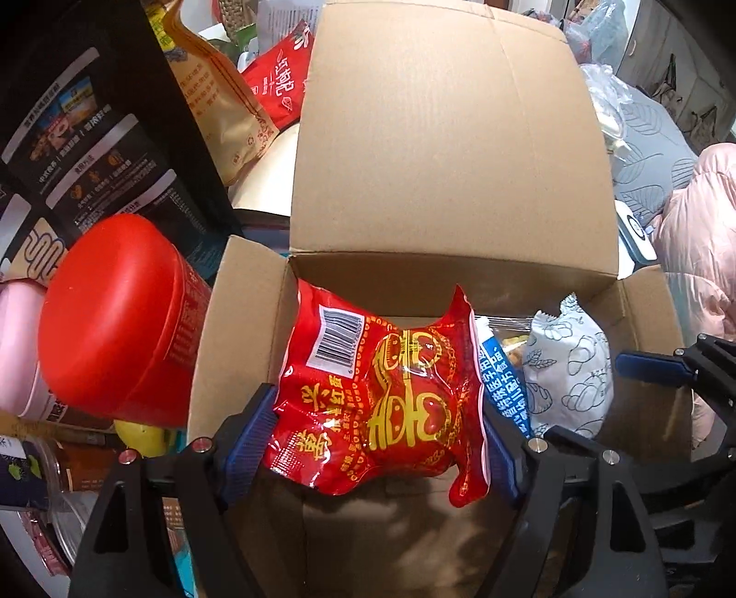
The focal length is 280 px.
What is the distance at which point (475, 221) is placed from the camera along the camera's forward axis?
14.1 cm

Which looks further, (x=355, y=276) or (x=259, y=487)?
(x=355, y=276)

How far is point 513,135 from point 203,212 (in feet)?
0.699

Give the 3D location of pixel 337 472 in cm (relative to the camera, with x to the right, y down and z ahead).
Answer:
(-1.1, 6.0, 9.3)

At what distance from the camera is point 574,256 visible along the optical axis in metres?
0.141

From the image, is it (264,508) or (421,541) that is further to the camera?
(421,541)

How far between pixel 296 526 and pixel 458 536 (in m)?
0.119

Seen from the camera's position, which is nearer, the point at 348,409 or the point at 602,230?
the point at 348,409

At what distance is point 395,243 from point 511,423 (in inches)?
4.04

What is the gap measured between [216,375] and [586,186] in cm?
23.8

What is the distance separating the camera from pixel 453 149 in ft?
0.446

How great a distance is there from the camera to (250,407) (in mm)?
90

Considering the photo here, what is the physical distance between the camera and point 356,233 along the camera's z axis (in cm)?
14.4

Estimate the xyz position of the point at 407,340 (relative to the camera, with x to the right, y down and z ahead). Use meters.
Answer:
(0.017, 0.012, 0.115)

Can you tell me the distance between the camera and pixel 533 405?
133 millimetres

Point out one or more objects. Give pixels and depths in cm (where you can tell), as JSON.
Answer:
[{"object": "red-lidded tub", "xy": [119, 318]}, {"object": "red snack packet", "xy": [381, 405], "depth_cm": 10.1}, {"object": "open cardboard box", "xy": [450, 152], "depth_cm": 13.6}]

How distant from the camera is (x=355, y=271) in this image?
16.1cm

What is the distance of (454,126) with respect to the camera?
134 mm
